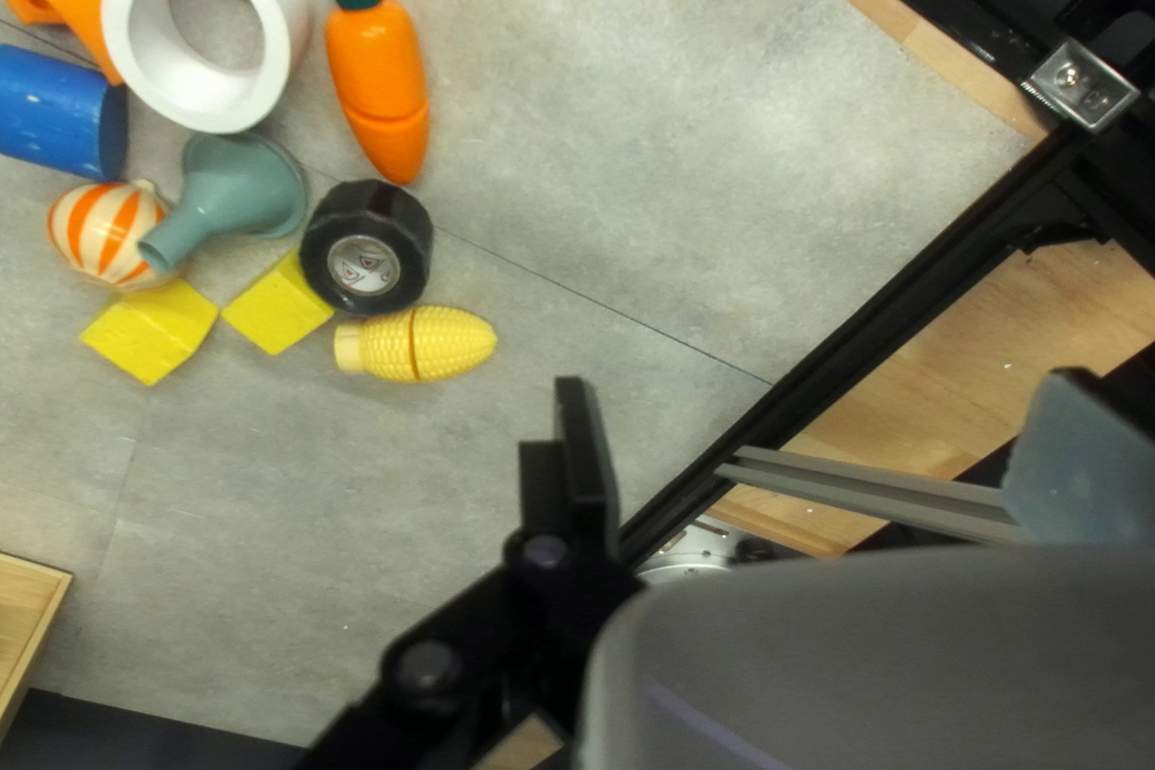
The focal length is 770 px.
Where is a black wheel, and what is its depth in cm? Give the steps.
Position in the image: (367, 248)
Opposite edges: (308, 225), (429, 270)
Span in pixels = √((429 − 308)² + (270 − 225)²) = 129 px
Physical span ≈ 5.4 cm
Depth = focal length × physical span / span in pixels = 770 × 5.4 / 129 = 32.2 cm
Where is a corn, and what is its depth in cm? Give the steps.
Position in the image: (420, 344)
Opposite edges: (333, 346), (497, 341)
Span in pixels = √((497 − 333)² + (346 − 341)²) = 164 px
Physical span ≈ 7.9 cm
Depth = focal length × physical span / span in pixels = 770 × 7.9 / 164 = 37.1 cm
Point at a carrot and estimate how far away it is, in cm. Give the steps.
Position in the image: (379, 93)
Opposite edges: (339, 102), (425, 82)
Span in pixels = √((425 − 339)² + (102 − 82)²) = 88 px
Physical span ≈ 3.3 cm
Depth = focal length × physical span / span in pixels = 770 × 3.3 / 88 = 28.9 cm
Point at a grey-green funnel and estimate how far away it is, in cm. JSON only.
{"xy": [231, 194], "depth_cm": 32.0}
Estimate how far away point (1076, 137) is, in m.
0.30
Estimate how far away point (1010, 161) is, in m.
0.33
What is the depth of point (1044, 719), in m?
0.07
